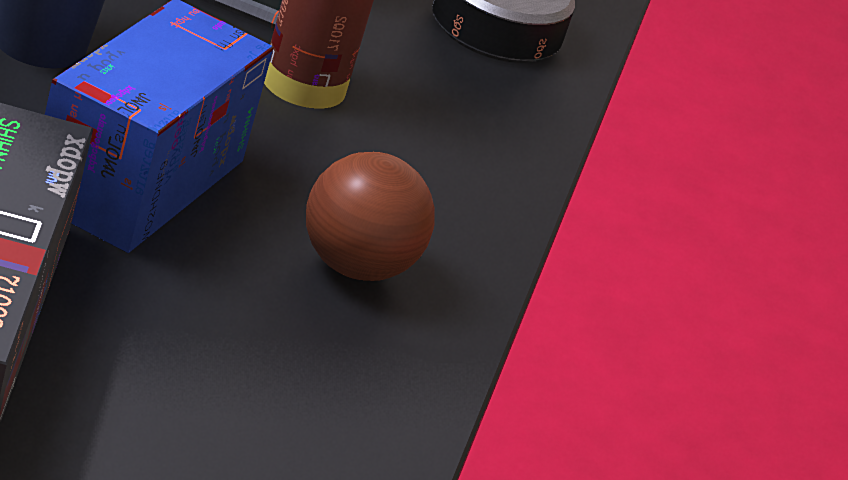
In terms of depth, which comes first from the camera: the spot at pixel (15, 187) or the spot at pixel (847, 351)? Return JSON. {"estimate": "spot at pixel (15, 187)"}
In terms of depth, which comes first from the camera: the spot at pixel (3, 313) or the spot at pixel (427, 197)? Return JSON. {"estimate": "spot at pixel (3, 313)"}
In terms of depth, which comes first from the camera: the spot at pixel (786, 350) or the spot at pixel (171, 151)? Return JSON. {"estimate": "spot at pixel (171, 151)"}
